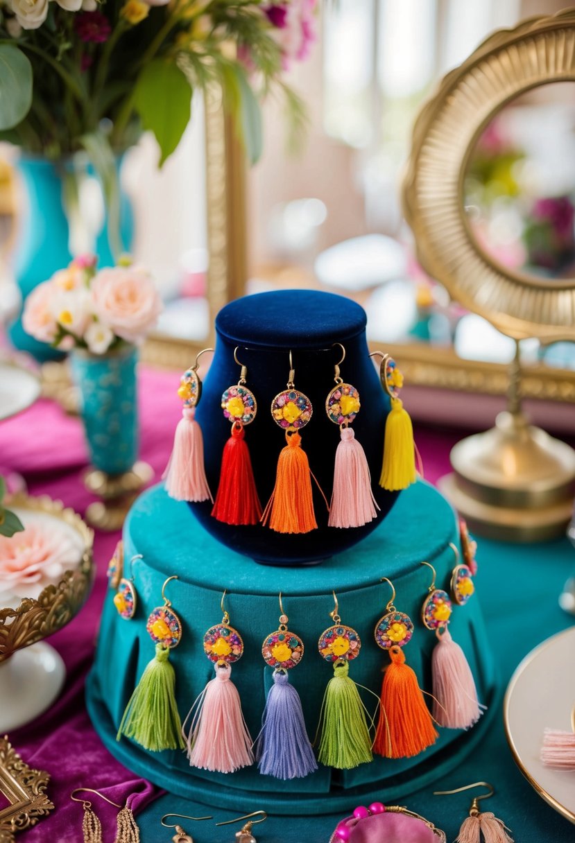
How far should the jaws open to grab the navy blue velvet display stand @ (319, 437)? Answer in a sentence.
Side to side, the width of the navy blue velvet display stand @ (319, 437) is about 8.7 centimeters.
I'd like the distance from the camera to the navy blue velvet display stand @ (319, 437). Answer in a sentence.
The distance between the lens and the navy blue velvet display stand @ (319, 437) is 64.1 centimeters.
Where along the depth axis is the pink flower bouquet @ (93, 307), counting from the camera? Answer in a sentence.
From the lens, the pink flower bouquet @ (93, 307) is about 81.3 centimeters away.
What's the depth of the green tassel earring @ (156, 689) in this frame? Answer in a sentence.
From where the picture was taken, the green tassel earring @ (156, 689) is about 66.0 centimeters away.
Looking at this photo, what's the depth of the orange tassel earring @ (400, 691)? Answer in a sentence.
From the lens, the orange tassel earring @ (400, 691) is about 65.1 centimeters away.
How long is the green tassel earring @ (156, 689) in actual size? Answer in a sentence.
Measured along its longest side, the green tassel earring @ (156, 689) is about 8.1 centimeters.
